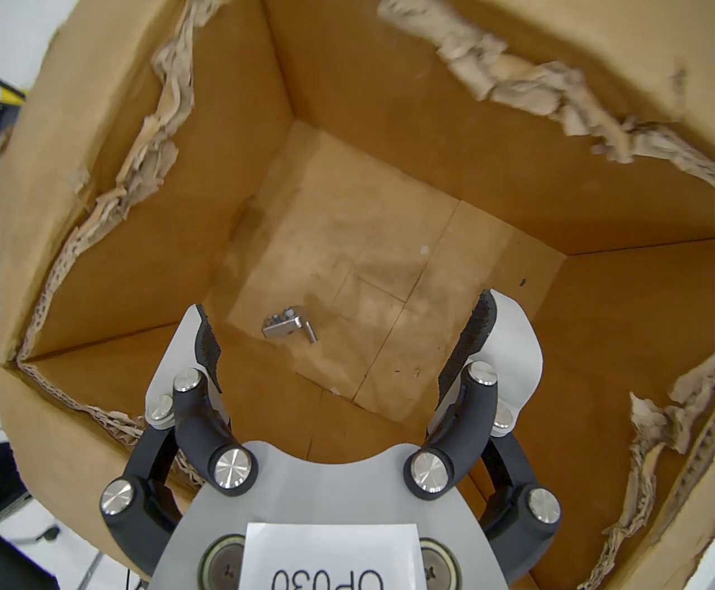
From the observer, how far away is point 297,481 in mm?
70

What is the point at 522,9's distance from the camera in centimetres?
9.6

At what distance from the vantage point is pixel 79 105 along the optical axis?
12.2 centimetres

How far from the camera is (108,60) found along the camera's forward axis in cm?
12.0

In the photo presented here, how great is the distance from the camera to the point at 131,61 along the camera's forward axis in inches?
4.72

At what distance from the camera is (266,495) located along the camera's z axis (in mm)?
69

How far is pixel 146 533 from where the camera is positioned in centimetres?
6.8
